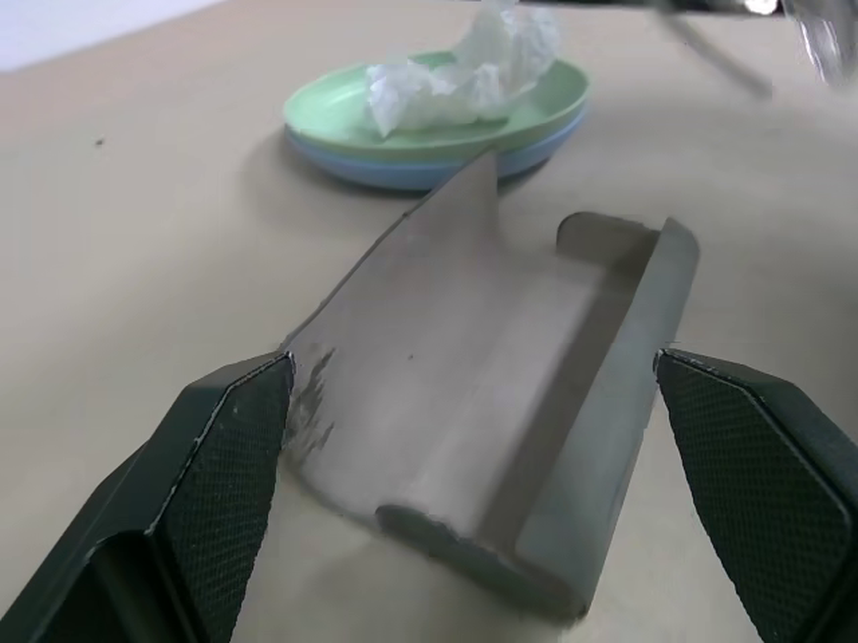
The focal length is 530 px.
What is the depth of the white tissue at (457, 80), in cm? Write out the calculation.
Real size ≈ 12.3 cm
Edges: (378, 127), (555, 23)
Size in pixels = √((555 - 378)² + (127 - 23)²) = 205 px
Distance from the camera = focal length · real size / size in pixels = 530 · 12.3 / 205 = 31.8 cm
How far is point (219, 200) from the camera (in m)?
0.293
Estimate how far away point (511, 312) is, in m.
0.210
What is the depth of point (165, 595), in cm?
5.9
